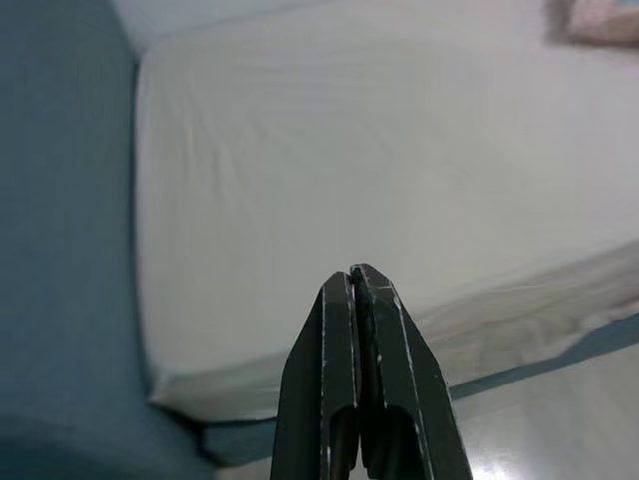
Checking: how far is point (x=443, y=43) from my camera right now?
around 819 mm
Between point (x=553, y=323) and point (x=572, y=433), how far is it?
around 366 mm
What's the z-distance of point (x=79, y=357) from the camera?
around 344 mm
